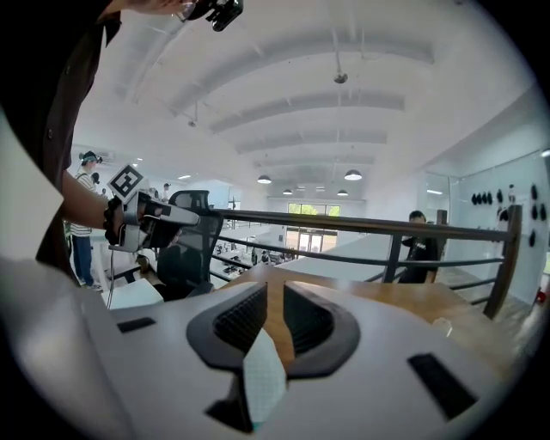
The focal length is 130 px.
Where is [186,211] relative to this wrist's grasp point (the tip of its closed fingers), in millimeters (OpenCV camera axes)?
(-170, -63, 124)

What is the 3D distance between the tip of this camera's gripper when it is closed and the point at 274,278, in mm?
482

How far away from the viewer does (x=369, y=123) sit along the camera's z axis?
2595mm

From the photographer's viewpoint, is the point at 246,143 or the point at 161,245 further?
the point at 246,143

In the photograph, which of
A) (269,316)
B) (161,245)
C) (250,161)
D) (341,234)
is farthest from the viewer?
(341,234)

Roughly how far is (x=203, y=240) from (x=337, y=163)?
5418 mm

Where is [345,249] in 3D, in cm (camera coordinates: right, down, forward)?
(116.2, 54.2, 195.5)

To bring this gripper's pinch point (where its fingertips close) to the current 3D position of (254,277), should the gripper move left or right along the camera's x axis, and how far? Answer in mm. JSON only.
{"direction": "left", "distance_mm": 81}

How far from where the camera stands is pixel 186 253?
752mm

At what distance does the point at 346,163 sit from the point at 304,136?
2.112 meters

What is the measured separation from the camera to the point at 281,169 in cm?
588.3

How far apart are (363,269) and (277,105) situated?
4072 millimetres

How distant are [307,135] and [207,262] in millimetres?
4487

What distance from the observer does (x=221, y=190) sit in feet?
20.387

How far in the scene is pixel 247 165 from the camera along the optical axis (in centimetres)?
579.0

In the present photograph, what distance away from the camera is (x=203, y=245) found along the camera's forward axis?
764mm

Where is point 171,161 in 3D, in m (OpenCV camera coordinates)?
(-3.375, -1.796, 3.359)

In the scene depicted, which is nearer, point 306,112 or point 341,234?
point 306,112

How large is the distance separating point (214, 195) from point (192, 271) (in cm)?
621.3

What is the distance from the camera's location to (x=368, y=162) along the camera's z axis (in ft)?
13.867

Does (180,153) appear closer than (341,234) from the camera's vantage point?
Yes

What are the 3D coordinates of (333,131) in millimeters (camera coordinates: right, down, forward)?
(1816, -2626, 3359)

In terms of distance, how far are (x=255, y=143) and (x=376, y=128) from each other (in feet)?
13.441

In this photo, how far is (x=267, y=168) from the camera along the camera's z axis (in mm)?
6069

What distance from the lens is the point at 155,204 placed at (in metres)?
0.192

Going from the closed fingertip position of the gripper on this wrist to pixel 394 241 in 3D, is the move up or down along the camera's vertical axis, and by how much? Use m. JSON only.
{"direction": "down", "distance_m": 0.083}

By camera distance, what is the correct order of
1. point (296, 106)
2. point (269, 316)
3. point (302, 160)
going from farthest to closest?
point (302, 160) > point (296, 106) > point (269, 316)
